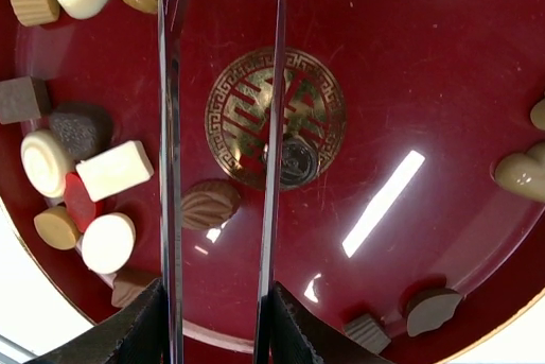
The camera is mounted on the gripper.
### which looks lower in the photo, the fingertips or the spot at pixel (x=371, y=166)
the fingertips

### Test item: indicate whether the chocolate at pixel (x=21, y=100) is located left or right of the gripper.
left

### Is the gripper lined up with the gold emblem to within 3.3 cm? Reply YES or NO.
YES

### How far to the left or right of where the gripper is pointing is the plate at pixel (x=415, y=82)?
right 9.1 cm

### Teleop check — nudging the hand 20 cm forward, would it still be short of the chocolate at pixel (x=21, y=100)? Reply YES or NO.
NO

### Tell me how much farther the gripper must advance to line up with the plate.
9.7 cm

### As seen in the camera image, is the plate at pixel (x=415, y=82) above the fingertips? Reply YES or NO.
YES

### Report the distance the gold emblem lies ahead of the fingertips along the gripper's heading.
10.2 cm

